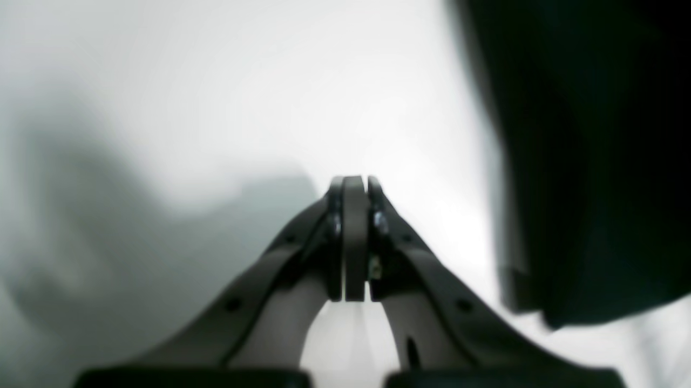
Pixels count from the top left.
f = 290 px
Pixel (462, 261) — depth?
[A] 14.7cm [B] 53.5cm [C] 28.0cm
A
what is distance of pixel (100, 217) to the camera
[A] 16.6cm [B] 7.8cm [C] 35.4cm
A
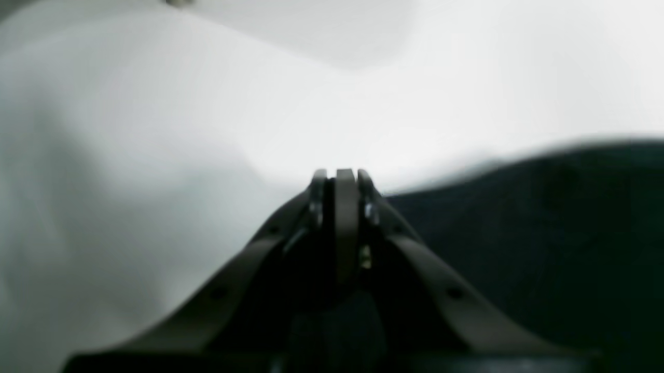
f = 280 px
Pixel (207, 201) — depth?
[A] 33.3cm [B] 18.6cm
B
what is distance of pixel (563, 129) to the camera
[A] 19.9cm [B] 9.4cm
A
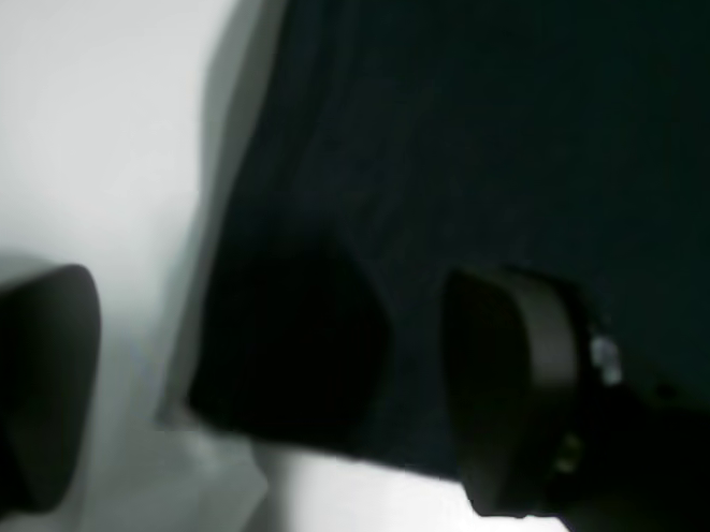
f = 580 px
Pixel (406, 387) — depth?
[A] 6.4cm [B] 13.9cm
B
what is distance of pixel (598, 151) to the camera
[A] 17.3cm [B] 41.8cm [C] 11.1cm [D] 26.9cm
A
